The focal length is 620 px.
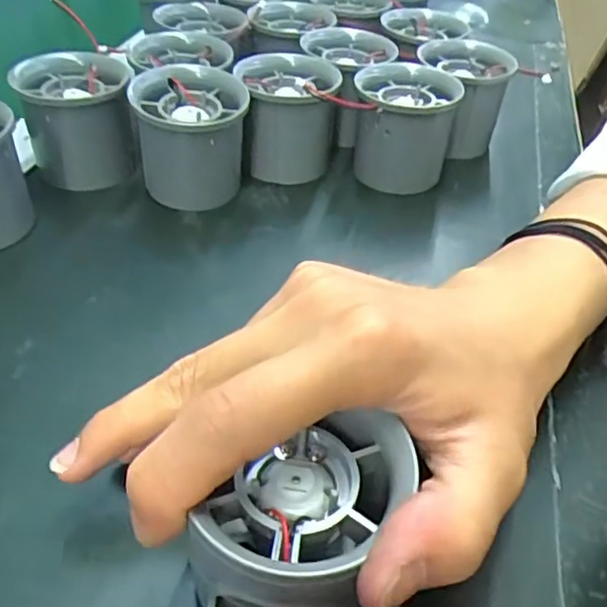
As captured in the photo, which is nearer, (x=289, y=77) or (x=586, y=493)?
(x=586, y=493)

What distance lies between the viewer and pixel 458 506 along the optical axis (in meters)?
0.135

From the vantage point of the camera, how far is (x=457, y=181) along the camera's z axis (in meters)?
0.354

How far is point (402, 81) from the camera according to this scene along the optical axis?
1.115 feet

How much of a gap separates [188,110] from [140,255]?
74 mm

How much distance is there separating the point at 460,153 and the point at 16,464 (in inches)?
11.33

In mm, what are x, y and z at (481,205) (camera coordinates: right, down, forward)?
(97, -54, 341)

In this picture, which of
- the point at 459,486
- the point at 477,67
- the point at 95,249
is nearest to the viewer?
the point at 459,486

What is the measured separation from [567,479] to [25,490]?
176mm

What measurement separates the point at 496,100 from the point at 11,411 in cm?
29.1

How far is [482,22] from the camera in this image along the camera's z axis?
1.820 ft

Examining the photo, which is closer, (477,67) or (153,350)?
(153,350)

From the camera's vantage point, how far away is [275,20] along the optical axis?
0.400 m

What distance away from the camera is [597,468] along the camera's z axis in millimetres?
216

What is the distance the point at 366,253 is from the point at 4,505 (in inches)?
7.56

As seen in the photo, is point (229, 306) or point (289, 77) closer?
point (229, 306)

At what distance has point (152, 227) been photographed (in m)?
0.305

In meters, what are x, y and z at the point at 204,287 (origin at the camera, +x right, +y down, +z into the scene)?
(-0.043, -0.007, 0.272)

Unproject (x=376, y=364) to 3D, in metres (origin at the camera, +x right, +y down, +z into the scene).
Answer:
(0.017, 0.014, 0.145)

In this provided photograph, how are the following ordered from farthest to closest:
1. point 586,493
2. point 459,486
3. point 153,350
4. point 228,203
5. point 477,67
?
point 477,67, point 228,203, point 153,350, point 586,493, point 459,486

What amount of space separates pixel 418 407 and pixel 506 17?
1.762ft

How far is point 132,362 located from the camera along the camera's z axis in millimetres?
237

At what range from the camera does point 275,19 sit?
0.399 meters
